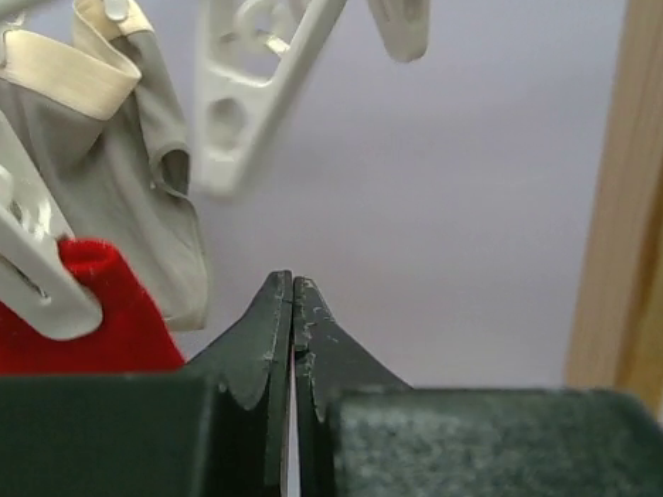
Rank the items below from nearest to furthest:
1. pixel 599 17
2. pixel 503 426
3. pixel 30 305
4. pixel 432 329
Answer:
pixel 503 426
pixel 30 305
pixel 599 17
pixel 432 329

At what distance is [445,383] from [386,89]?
0.829 ft

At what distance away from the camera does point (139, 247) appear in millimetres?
353

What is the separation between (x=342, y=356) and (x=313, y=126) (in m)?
0.371

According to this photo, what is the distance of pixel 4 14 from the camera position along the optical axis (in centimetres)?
9.2

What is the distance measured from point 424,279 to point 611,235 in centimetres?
28.4

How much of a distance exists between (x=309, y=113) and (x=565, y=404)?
42.5 centimetres

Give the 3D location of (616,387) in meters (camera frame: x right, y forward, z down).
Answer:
(0.088, 0.176, 0.043)

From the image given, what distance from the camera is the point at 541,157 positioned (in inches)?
15.19

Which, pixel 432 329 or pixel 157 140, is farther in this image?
pixel 432 329

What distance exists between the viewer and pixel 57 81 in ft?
1.036

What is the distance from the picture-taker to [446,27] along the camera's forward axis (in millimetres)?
378

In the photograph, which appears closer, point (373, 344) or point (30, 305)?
point (30, 305)

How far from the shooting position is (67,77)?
0.319 m

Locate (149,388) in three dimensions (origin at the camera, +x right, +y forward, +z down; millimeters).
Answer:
(-11, 34, 9)

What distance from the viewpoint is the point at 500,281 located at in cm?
43.1

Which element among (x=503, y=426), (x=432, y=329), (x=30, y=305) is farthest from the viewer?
(x=432, y=329)

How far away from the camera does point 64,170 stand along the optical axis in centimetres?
33.7

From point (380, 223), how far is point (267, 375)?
37.4cm

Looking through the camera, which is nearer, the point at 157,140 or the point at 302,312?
the point at 302,312

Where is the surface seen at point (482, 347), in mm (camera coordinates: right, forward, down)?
(122, 459, 80)

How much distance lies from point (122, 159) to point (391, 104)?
0.649 feet

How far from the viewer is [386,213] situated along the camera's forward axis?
1.463 feet
